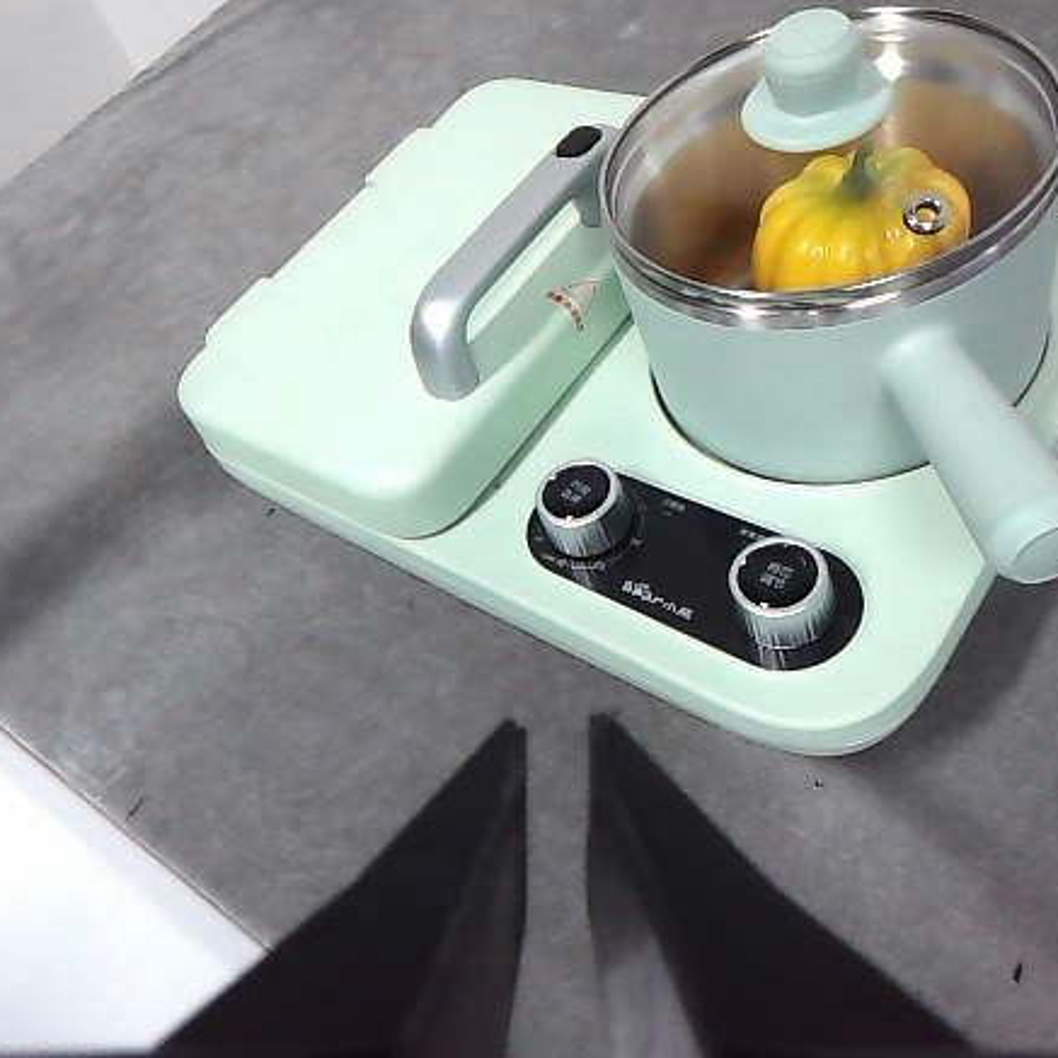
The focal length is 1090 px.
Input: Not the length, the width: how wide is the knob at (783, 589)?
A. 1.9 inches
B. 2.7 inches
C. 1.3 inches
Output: C
